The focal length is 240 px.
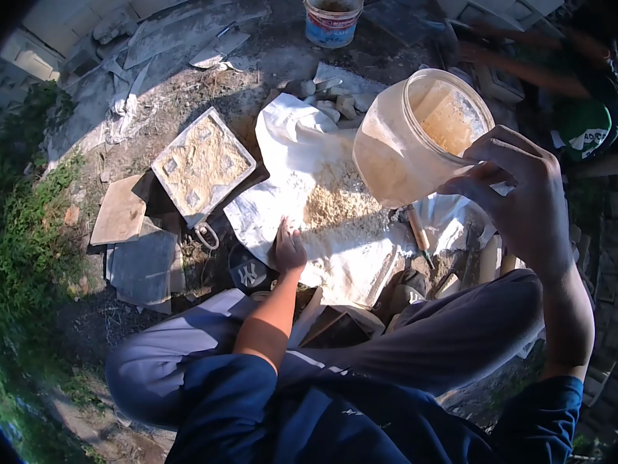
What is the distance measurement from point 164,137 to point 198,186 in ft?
1.131

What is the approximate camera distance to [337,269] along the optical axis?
0.658 metres

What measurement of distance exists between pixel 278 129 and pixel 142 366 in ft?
1.989

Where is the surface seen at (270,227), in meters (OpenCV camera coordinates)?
(-0.100, -0.013, 0.614)

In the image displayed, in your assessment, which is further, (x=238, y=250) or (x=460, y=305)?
(x=238, y=250)

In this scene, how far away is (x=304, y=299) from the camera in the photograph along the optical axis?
2.138 feet

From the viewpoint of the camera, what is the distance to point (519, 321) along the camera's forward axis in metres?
0.259

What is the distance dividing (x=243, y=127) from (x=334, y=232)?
0.432m

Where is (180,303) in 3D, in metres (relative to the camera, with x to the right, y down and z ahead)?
(-0.403, 0.219, 0.645)

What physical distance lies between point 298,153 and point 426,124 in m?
0.436

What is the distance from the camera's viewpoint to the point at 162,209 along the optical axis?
68.8 centimetres

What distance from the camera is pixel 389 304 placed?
672 mm

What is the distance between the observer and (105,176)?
2.184 feet

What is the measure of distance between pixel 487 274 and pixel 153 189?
1.163m

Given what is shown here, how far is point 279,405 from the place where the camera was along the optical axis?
0.262 metres

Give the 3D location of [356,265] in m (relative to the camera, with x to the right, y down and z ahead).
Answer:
(0.135, 0.093, 0.659)

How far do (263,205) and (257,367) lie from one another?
38.5 centimetres

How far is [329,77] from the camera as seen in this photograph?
66.5cm

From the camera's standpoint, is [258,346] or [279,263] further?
[279,263]

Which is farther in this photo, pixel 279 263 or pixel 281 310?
pixel 279 263

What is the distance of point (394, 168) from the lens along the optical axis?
0.226 m

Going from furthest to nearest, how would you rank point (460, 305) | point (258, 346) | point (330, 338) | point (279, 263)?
point (279, 263)
point (330, 338)
point (460, 305)
point (258, 346)

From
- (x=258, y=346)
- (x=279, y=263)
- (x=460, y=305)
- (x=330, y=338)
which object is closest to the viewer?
(x=258, y=346)
